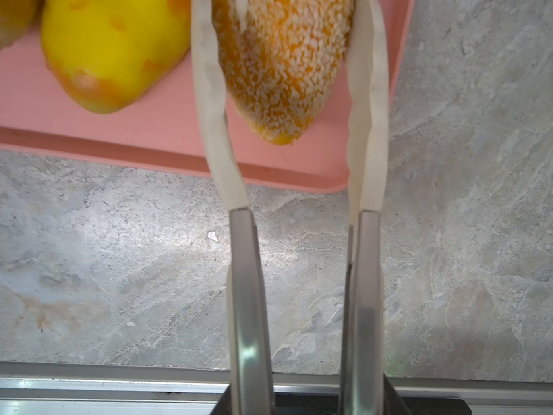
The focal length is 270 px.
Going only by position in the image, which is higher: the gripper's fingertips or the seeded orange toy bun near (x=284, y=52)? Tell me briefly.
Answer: The seeded orange toy bun near (x=284, y=52) is higher in the image.
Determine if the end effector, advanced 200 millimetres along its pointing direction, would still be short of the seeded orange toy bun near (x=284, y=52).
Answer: no
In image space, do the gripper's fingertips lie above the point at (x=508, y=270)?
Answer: No.
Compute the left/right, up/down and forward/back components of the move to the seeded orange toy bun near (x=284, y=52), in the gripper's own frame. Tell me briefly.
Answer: You'd move 8 millimetres left, 98 millimetres up and 62 millimetres forward.
